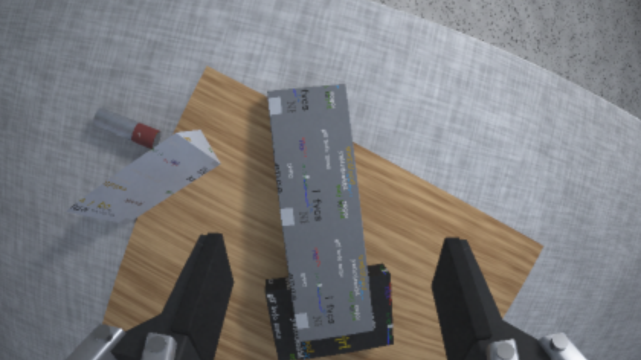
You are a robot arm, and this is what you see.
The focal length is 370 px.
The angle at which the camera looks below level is 79°.
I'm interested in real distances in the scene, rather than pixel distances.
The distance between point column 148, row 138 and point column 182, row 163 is 3.6 centimeters.
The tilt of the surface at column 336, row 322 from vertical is 81°.
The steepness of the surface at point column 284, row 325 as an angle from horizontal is 0°.
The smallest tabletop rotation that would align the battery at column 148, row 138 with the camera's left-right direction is 21°.
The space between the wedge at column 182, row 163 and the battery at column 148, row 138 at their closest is 0.6 centimeters.
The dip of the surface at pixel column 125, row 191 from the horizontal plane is 66°.
